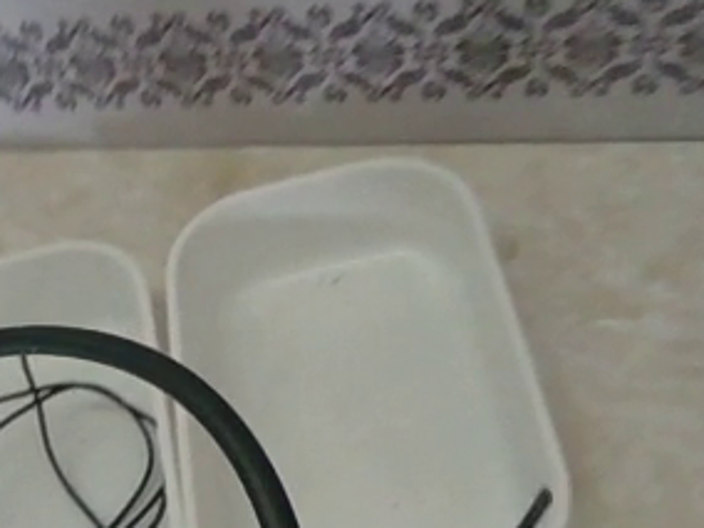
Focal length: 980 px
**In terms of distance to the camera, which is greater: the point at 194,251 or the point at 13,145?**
point at 13,145

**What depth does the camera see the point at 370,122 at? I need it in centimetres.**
61.7

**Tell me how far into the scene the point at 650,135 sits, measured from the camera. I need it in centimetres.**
59.5

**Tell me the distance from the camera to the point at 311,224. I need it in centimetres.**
54.9

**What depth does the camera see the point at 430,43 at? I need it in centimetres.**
56.5

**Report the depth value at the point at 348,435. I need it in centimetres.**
49.9

